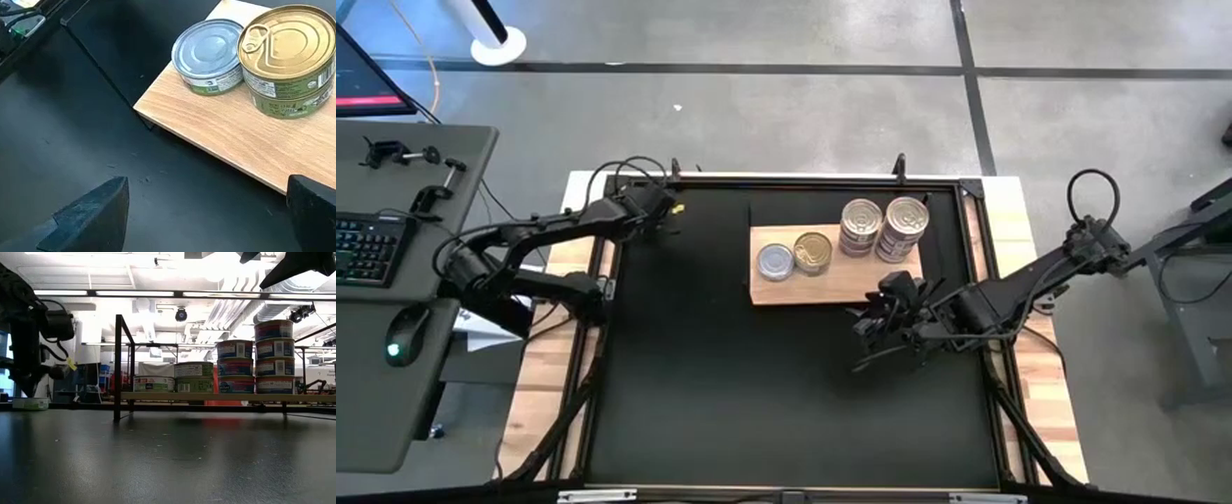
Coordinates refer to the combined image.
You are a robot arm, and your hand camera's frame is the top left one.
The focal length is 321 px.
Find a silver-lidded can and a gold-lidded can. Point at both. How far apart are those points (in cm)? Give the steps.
Silver-lidded can: pixel (208, 53), depth: about 34.1 cm
Gold-lidded can: pixel (290, 55), depth: about 26.6 cm
Offset in the image plane: about 6.6 cm
Depth offset = 34.1 - 26.6 = 7.5 cm
Straight-line distance = sqrt(offset in the image plane^2 + depth offset^2) = sqrt(6.6^2 + 7.5^2) = 10.0 cm
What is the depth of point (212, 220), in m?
0.332
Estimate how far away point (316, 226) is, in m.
0.087
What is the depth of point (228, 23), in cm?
34.3
